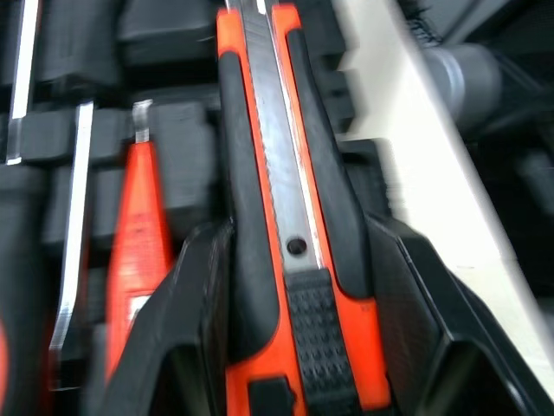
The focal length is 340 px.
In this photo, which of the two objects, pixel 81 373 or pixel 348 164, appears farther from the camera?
pixel 348 164

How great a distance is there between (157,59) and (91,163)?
0.05 meters

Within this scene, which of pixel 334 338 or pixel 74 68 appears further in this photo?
pixel 74 68

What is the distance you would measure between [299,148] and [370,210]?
27mm

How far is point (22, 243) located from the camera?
88 millimetres

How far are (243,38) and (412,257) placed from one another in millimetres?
87

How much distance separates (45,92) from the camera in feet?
0.35

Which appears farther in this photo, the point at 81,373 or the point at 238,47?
the point at 238,47

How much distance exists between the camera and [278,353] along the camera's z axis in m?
0.08

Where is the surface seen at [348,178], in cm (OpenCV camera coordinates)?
(2.0, -0.8, 9.5)

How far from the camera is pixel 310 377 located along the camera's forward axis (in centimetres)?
7.5

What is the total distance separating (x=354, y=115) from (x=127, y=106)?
7.8cm

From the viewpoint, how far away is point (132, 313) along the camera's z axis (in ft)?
0.27

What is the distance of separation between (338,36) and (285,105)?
38mm

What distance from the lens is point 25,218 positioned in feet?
0.30

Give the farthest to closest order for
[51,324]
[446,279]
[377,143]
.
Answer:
[377,143], [51,324], [446,279]

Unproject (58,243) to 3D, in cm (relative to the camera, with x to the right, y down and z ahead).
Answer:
(-5.9, 1.0, 9.1)

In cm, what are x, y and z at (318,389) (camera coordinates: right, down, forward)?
(0.9, 4.0, 7.3)

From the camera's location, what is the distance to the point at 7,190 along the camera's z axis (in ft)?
0.30

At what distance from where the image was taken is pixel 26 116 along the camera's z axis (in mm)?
101

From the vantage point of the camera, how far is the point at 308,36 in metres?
0.12

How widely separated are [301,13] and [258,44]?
0.02 metres

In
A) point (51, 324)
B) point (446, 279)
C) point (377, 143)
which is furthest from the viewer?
point (377, 143)
